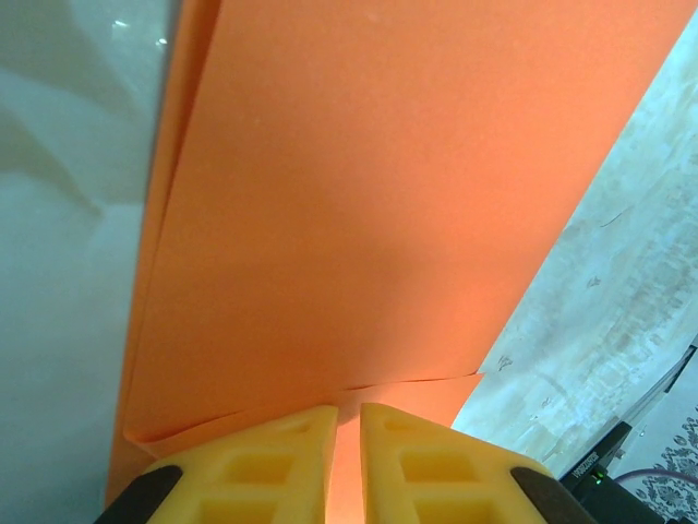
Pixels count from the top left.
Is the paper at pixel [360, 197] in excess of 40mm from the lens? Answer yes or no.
yes

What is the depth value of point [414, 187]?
74mm

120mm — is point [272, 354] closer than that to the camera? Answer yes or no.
yes

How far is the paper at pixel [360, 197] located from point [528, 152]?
44mm

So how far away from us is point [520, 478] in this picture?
60mm

